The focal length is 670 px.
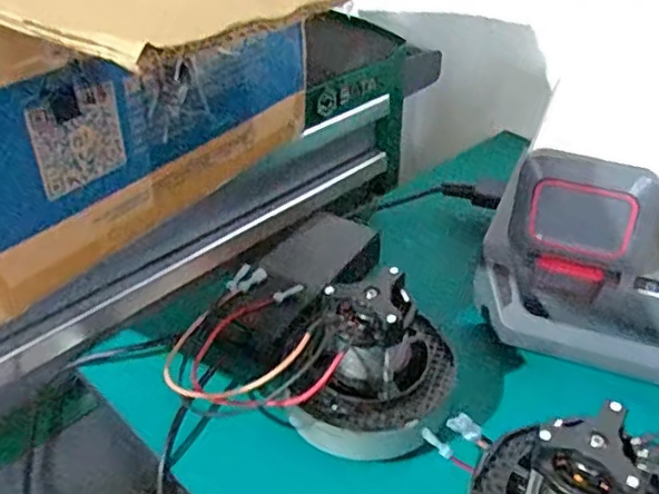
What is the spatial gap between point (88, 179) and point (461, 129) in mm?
618

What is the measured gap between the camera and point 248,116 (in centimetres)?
52.7

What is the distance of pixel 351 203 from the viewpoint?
0.840 m

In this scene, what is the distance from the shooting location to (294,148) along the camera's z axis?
73.8cm

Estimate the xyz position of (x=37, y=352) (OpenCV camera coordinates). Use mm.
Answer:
(-238, 87, 596)

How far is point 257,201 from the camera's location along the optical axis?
732mm

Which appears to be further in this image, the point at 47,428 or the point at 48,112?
the point at 47,428

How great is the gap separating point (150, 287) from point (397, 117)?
1.198 feet

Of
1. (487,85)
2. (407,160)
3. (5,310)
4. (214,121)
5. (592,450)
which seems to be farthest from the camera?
(407,160)

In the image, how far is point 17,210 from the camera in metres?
0.393

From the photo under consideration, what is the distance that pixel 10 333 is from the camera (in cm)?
57.2

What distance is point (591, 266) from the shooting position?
530mm

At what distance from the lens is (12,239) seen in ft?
1.313

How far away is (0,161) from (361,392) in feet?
0.856

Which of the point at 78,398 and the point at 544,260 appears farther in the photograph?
the point at 78,398

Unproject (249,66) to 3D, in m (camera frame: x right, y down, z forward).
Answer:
(-0.057, -0.132, 0.500)

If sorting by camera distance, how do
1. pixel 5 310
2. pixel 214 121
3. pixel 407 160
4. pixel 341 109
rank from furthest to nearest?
1. pixel 407 160
2. pixel 341 109
3. pixel 214 121
4. pixel 5 310

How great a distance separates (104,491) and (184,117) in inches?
16.80

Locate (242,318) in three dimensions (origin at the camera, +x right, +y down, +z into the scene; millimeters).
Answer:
(-67, 57, 549)

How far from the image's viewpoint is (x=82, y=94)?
0.397 metres

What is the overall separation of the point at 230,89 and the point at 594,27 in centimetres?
59.5

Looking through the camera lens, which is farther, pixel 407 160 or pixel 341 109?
pixel 407 160

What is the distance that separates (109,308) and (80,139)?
26.2cm
